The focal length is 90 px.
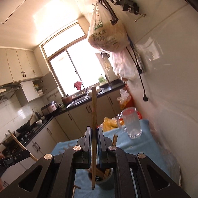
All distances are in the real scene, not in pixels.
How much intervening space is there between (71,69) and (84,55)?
441 mm

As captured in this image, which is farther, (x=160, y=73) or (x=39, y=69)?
(x=39, y=69)

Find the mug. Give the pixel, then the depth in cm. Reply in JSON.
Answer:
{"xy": [131, 123], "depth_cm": 42.9}

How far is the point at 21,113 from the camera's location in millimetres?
1383

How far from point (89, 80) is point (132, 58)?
1596 mm

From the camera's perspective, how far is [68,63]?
6.566 feet

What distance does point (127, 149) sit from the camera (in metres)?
0.388

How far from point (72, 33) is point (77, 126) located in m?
2.141

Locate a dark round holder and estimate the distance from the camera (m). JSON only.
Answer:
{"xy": [106, 182], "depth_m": 0.203}

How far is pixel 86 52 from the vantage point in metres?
1.909

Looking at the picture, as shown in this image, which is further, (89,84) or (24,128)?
(89,84)

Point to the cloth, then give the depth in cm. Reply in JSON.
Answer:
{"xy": [132, 144], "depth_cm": 40.3}

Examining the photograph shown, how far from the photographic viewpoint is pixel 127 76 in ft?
1.988

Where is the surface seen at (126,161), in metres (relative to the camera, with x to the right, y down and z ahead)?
(0.022, 0.047, 0.058)

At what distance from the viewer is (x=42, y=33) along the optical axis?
1441 mm

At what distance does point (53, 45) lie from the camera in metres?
1.887

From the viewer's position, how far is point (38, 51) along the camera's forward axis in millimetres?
1833

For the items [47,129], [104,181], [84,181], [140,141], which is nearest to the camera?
[104,181]

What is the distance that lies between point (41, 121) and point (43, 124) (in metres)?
0.185

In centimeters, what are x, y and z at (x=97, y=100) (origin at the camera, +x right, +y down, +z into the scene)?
(-2.3, 3.3, 151.9)
